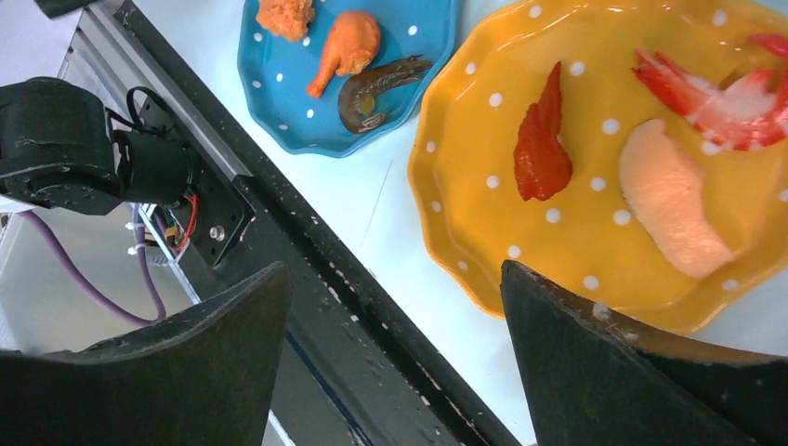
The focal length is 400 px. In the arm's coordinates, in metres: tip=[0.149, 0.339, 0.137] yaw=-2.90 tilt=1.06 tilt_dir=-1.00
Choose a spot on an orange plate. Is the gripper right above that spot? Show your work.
Orange plate: pixel (597, 255)
Going straight down, the gripper lands at: (486, 266)
Offset right in the picture ≈ 0.061 m
Offset up in the picture ≈ 0.007 m
Picture right, in the arm's axes = (cos(yaw), sin(yaw)) = (cos(-2.90), sin(-2.90)) = (-0.971, -0.239)
Picture up, in the arm's axes = (-sin(yaw), cos(yaw)) = (0.239, -0.971)
Move = offset right · picture right + offset up · picture up = 0.061 · (-0.971, -0.239) + 0.007 · (0.239, -0.971) = (-0.058, -0.021) m
Goal = tip + move = (0.149, 0.339) + (-0.058, -0.021) = (0.091, 0.318) m
Distance to move = √((-0.058)² + (-0.021)²) = 0.062 m
Lined up (within 0.02 m)? 0.062 ≥ 0.02, so no
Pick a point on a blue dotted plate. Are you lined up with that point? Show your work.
Blue dotted plate: pixel (277, 62)
Going straight down, the gripper lands at: (486, 266)
Offset right in the picture ≈ -0.174 m
Offset up in the picture ≈ 0.168 m
Picture right, in the arm's axes = (cos(yaw), sin(yaw)) = (cos(-2.90), sin(-2.90)) = (-0.971, -0.239)
Picture up, in the arm's axes = (-sin(yaw), cos(yaw)) = (0.239, -0.971)
Move = offset right · picture right + offset up · picture up = -0.174 · (-0.971, -0.239) + 0.168 · (0.239, -0.971) = (0.209, -0.122) m
Goal = tip + move = (0.149, 0.339) + (0.209, -0.122) = (0.358, 0.217) m
Distance to move = √(0.209² + (-0.122)²) = 0.242 m
Lined up (within 0.02 m)? 0.242 ≥ 0.02, so no
